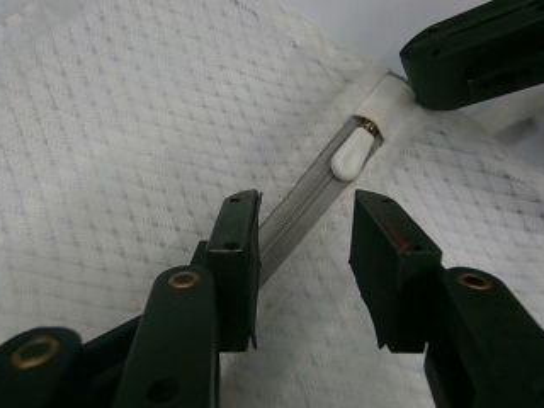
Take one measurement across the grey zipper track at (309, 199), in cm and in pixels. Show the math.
Real span ≈ 1.4 cm
Endpoints: (294, 187), (324, 212)
Span in pixels = √((324 - 294)² + (212 - 187)²) = 39 px
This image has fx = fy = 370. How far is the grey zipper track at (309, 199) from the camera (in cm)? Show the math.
Depth = focal length · real span / span in pixels = 370 · 1.4 / 39 = 13.3 cm
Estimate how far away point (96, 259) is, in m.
0.118
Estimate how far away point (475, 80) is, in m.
0.113
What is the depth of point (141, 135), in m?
0.136
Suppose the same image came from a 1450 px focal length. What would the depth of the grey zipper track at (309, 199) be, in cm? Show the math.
Depth = focal length · real span / span in pixels = 1450 · 1.4 / 39 = 52.1 cm
